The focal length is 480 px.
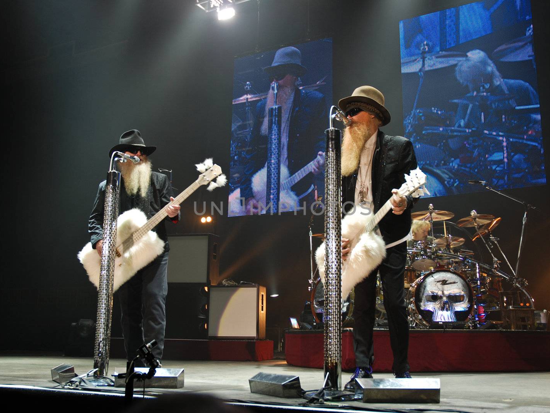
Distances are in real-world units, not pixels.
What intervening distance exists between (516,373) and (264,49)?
229 inches

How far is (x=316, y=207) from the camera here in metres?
6.90

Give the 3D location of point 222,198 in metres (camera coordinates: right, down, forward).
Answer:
(-0.87, -0.13, 7.96)

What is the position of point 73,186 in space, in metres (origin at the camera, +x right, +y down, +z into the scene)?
(-3.38, -0.34, 8.04)

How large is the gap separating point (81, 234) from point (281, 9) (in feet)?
16.4

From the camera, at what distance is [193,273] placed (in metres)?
6.46

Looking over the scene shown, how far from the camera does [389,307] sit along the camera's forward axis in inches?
101

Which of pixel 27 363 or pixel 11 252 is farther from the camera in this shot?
pixel 11 252

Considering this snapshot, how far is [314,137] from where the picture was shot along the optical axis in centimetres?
697

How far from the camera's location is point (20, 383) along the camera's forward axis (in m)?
2.50

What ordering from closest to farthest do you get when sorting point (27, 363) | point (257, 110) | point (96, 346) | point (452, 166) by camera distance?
point (96, 346)
point (27, 363)
point (452, 166)
point (257, 110)

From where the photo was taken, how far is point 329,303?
2.16 meters

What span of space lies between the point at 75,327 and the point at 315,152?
13.4 ft

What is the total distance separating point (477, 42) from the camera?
6.27m

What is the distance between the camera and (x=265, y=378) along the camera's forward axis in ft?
7.18

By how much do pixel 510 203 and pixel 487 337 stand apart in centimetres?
266

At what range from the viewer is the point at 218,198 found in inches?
314

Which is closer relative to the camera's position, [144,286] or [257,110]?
[144,286]

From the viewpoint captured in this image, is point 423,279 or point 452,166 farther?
point 452,166

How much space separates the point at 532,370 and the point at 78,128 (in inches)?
293

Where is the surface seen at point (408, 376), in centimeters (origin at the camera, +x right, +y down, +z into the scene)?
(69, 88, 246)

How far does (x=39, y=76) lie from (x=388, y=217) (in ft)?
25.3

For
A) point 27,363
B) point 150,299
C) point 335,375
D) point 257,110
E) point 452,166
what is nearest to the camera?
point 335,375
